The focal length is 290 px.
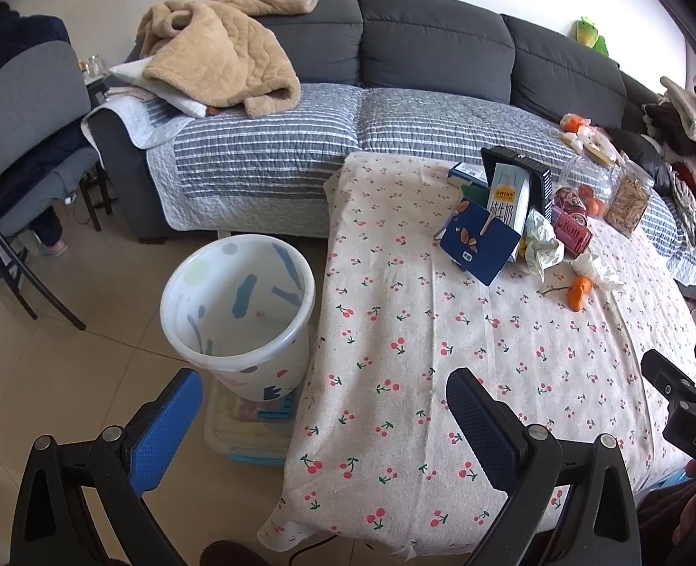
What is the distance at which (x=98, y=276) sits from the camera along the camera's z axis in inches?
29.20

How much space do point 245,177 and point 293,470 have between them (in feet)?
1.988

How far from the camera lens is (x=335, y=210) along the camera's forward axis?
43.4 centimetres

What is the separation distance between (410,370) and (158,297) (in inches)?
28.83

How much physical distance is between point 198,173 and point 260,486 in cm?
69.4

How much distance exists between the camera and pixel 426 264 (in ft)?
1.084

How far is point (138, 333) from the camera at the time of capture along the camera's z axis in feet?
1.991

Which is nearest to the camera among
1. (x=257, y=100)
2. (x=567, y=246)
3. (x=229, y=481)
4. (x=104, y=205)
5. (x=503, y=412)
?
(x=503, y=412)

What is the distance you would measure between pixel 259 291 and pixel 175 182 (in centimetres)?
44.5

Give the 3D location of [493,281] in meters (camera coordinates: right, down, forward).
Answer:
(0.173, -0.002, 0.316)

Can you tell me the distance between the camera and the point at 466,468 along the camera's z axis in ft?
0.590

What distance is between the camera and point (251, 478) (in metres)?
0.422

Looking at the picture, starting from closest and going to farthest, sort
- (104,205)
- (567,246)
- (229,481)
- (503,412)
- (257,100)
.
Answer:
(503,412) → (567,246) → (229,481) → (257,100) → (104,205)

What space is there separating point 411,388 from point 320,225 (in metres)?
0.526

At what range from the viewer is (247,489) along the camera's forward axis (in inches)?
15.96

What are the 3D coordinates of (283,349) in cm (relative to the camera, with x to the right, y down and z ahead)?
(-6.5, 6.8, 28.6)

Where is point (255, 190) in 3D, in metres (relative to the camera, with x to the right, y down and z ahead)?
(-0.214, -0.217, 0.633)

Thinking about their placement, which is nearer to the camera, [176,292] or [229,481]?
[176,292]

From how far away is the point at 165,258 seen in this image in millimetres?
793

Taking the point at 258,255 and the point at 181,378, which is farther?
the point at 258,255

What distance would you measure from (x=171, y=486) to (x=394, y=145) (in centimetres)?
81.5

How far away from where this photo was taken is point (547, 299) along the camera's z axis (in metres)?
0.297

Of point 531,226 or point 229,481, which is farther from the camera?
point 229,481
